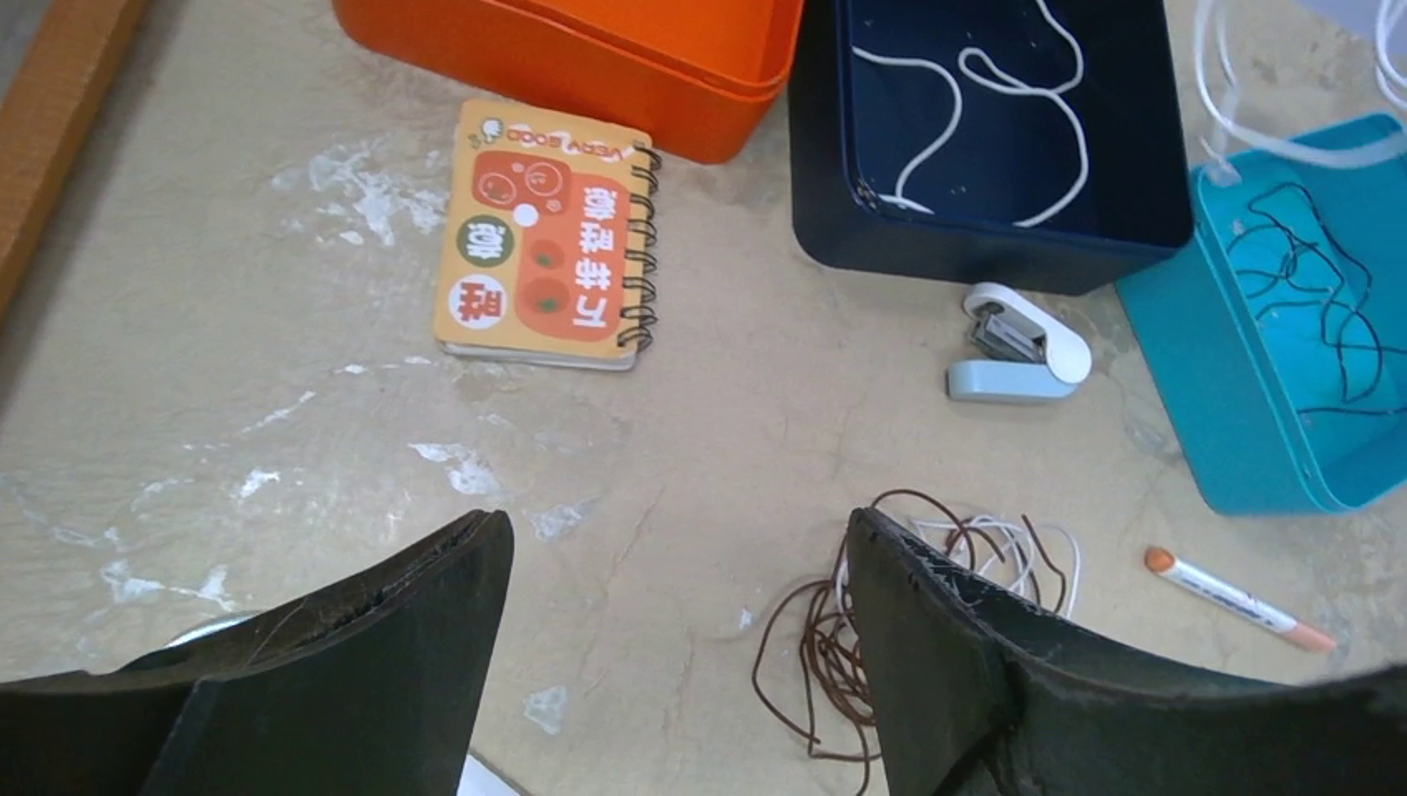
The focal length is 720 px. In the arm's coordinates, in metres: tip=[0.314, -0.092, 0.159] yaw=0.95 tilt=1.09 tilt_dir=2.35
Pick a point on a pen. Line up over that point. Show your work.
Pen: at (1165, 564)
Going straight down, the gripper lands at: (582, 549)
Gap right in the image ≈ 0.291 m
Gap up in the image ≈ -0.006 m
Image right, in the arm's axes = (cos(yaw), sin(yaw)) = (cos(0.95), sin(0.95)) = (0.582, 0.813)
Image up, in the arm's axes = (-sin(yaw), cos(yaw)) = (-0.813, 0.582)
Move = gap right * image right + gap up * image up = 0.291 * (0.582, 0.813) + (-0.006) * (-0.813, 0.582) = (0.174, 0.233) m
New position = tip + move = (0.314, -0.092) + (0.174, 0.233) = (0.488, 0.141) m
Length of the move = sqrt(0.174^2 + 0.233^2) = 0.291 m
Already lined up (within 0.02 m)? 0.291 >= 0.02, so no
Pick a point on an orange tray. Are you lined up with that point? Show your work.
Orange tray: at (510, 48)
Going straight down, the gripper lands at: (582, 549)
Gap right in the image ≈ -0.042 m
Gap up in the image ≈ 0.190 m
Image right, in the arm's axes = (cos(yaw), sin(yaw)) = (cos(0.95), sin(0.95)) = (0.582, 0.813)
Image up, in the arm's axes = (-sin(yaw), cos(yaw)) = (-0.813, 0.582)
Move = gap right * image right + gap up * image up = -0.042 * (0.582, 0.813) + 0.190 * (-0.813, 0.582) = (-0.179, 0.076) m
New position = tip + move = (0.314, -0.092) + (-0.179, 0.076) = (0.135, -0.016) m
Length of the move = sqrt((-0.179)^2 + 0.076^2) = 0.194 m
Lined up (within 0.02 m)? 0.194 >= 0.02, so no
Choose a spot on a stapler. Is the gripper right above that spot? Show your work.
Stapler: at (1037, 365)
Going straight down, the gripper lands at: (582, 549)
Gap right in the image ≈ 0.206 m
Gap up in the image ≈ 0.086 m
Image right, in the arm's axes = (cos(yaw), sin(yaw)) = (cos(0.95), sin(0.95)) = (0.582, 0.813)
Image up, in the arm's axes = (-sin(yaw), cos(yaw)) = (-0.813, 0.582)
Move = gap right * image right + gap up * image up = 0.206 * (0.582, 0.813) + 0.086 * (-0.813, 0.582) = (0.050, 0.218) m
New position = tip + move = (0.314, -0.092) + (0.050, 0.218) = (0.364, 0.126) m
Length of the move = sqrt(0.050^2 + 0.218^2) = 0.224 m
Lined up (within 0.02 m)? 0.224 >= 0.02, so no
